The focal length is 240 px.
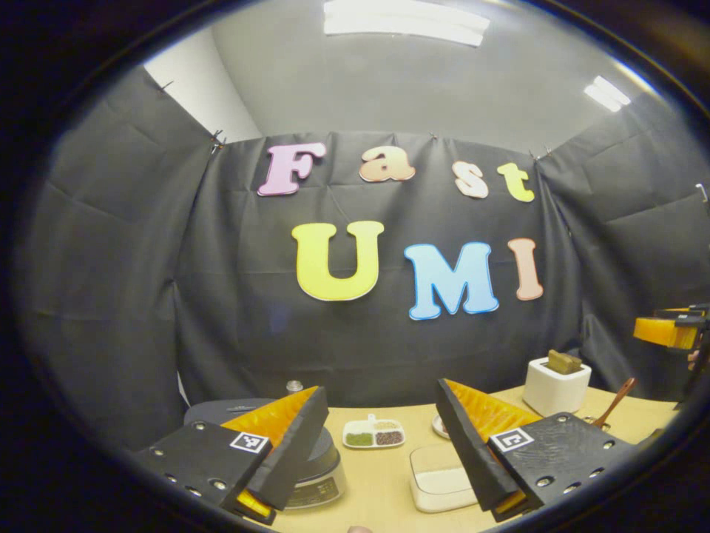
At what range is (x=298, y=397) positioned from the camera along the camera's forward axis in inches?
5.06

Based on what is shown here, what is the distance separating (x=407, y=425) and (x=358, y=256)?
72.0cm

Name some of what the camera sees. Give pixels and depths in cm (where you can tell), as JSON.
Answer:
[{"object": "white container", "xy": [435, 485]}, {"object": "white chopstick holder", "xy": [556, 385], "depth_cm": 38.9}, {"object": "wooden spoon", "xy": [617, 399]}, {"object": "wooden table", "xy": [380, 503]}, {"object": "rice cooker", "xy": [317, 466]}]

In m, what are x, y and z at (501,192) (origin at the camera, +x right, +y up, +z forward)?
(0.726, 0.432, 0.974)

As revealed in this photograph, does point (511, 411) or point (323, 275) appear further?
point (323, 275)

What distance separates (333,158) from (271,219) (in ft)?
1.500

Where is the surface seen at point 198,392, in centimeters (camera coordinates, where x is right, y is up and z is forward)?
(-66.8, -57.5, 67.8)

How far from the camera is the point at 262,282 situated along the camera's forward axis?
2.890 feet

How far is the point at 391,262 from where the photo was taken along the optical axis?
91.7 centimetres

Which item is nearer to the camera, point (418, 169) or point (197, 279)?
point (197, 279)

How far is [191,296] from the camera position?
0.804 m

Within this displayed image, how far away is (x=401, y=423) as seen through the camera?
594 millimetres

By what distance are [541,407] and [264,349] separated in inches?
39.34

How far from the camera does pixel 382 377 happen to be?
0.816 m

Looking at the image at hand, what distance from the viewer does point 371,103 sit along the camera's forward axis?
6.816 feet

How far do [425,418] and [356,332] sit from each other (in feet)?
1.461

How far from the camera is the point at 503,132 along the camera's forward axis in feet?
6.454
